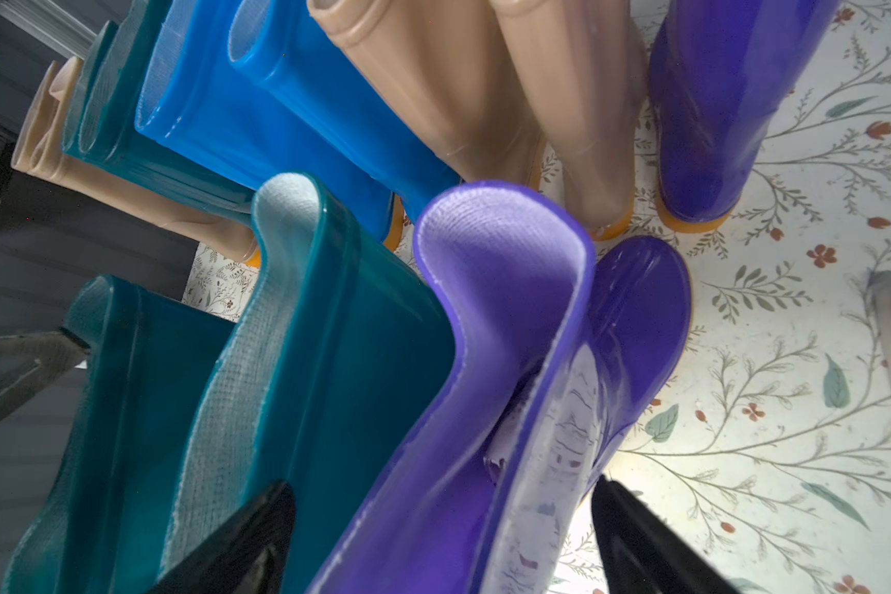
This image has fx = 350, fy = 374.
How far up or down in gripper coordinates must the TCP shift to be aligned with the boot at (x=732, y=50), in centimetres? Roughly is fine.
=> 11 up
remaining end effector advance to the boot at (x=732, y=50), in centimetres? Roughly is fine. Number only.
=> 12
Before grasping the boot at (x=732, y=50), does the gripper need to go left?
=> No
